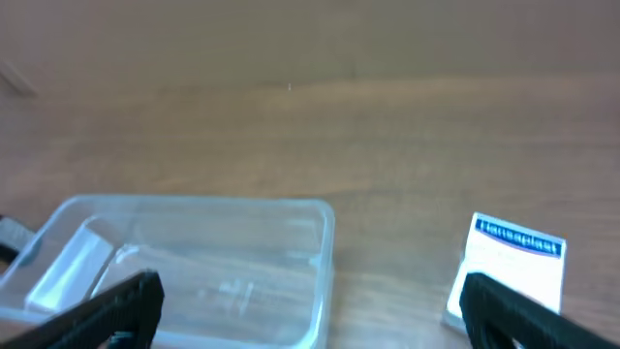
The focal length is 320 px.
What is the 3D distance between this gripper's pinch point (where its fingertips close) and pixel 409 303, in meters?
0.259

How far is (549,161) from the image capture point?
389 millimetres

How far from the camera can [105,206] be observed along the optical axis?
365 mm

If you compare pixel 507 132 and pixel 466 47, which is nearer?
pixel 507 132

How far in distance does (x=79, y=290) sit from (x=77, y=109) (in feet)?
1.724

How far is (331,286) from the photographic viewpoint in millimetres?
339

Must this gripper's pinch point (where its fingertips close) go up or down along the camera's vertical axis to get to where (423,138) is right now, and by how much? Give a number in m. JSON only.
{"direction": "up", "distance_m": 0.086}

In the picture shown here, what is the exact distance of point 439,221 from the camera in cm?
36.5

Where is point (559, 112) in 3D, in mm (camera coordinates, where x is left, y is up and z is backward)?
(-355, 85, -438)

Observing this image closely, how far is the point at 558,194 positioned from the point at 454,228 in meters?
0.127

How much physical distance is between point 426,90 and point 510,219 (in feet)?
0.850

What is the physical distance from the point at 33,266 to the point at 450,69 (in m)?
0.636

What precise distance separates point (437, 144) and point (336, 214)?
17.8 centimetres

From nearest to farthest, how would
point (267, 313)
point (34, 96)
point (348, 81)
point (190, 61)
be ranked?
point (267, 313) → point (348, 81) → point (190, 61) → point (34, 96)

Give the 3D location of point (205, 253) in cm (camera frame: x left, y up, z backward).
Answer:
(12.8, -10.2, -39.7)

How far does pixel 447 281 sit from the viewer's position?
12.59 inches

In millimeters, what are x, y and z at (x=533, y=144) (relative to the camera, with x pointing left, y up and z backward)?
(-298, 37, -411)

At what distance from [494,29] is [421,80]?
126 mm

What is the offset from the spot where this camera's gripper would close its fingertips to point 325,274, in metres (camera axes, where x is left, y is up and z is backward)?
(-0.014, -0.046, -0.154)

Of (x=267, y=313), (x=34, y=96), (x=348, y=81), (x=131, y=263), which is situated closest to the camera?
(x=267, y=313)

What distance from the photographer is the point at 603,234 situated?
321 mm

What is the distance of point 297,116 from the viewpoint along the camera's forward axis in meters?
0.543

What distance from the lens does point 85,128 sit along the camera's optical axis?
65.5 cm

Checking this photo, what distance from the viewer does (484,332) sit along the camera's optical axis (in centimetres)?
8.1

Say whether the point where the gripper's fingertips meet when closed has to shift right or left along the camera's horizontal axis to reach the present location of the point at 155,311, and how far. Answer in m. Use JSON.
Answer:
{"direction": "left", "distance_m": 0.045}

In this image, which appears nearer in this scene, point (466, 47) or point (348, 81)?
point (466, 47)

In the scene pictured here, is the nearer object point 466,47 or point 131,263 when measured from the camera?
point 131,263
